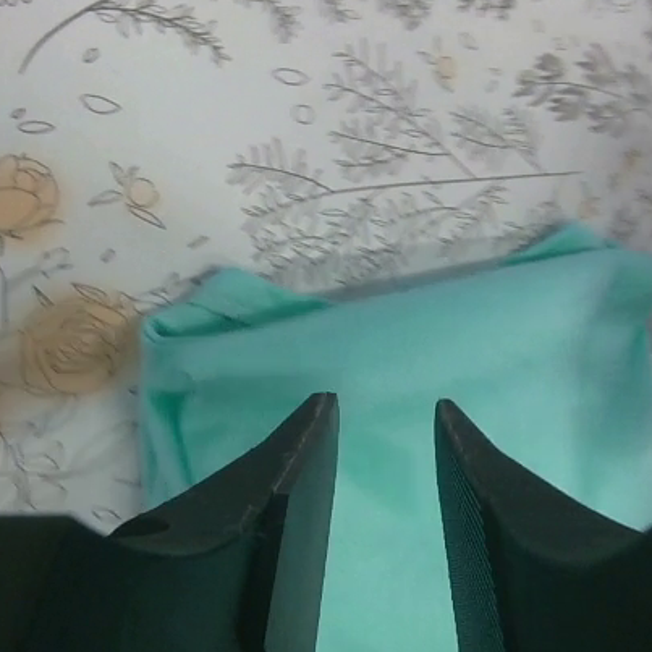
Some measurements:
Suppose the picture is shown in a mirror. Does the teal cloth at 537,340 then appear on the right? no
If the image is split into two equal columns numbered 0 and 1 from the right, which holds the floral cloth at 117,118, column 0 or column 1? column 1
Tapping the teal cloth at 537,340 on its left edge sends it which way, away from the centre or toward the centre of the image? away from the centre
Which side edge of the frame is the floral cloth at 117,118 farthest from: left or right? right
